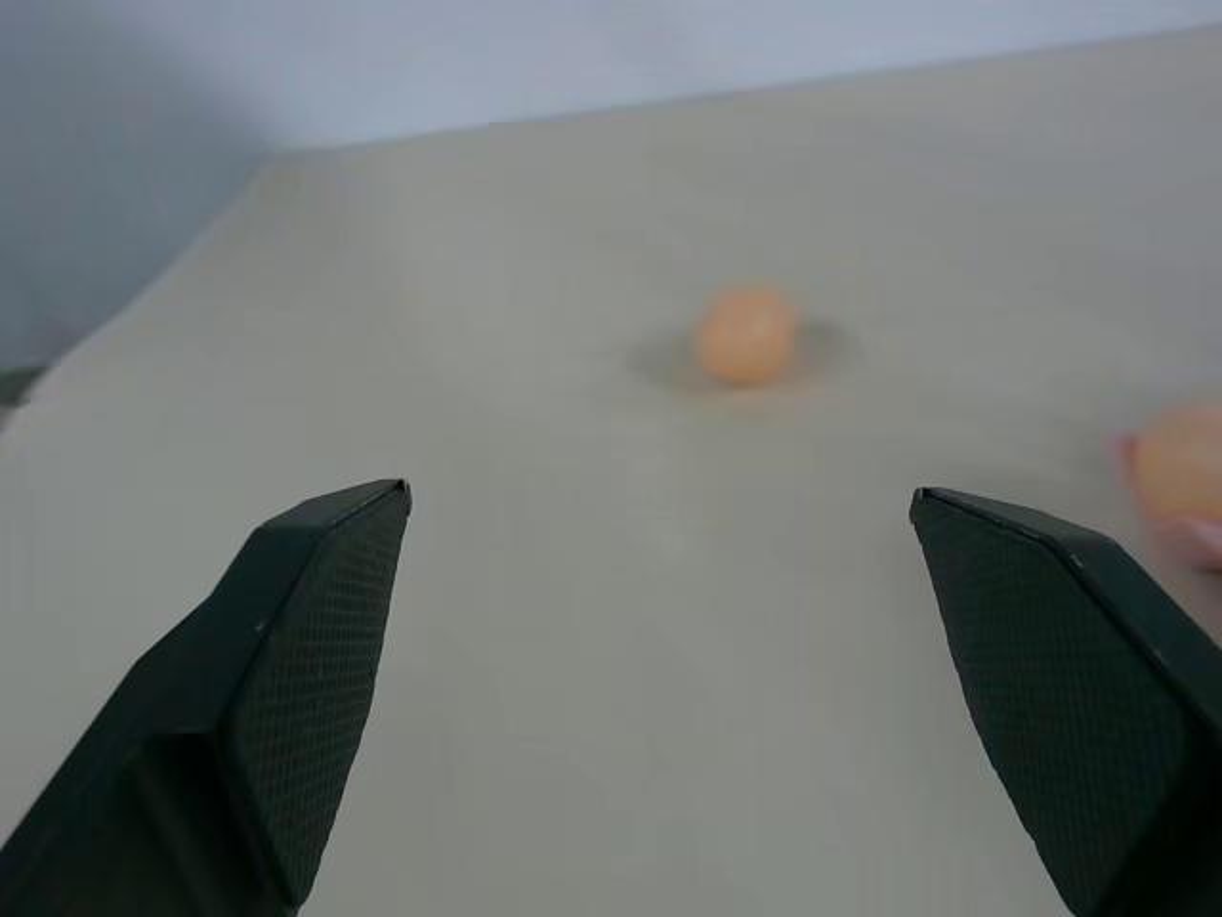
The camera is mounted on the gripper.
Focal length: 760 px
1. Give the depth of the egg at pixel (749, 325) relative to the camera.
around 30.0 centimeters
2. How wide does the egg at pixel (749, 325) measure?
around 4.1 centimeters
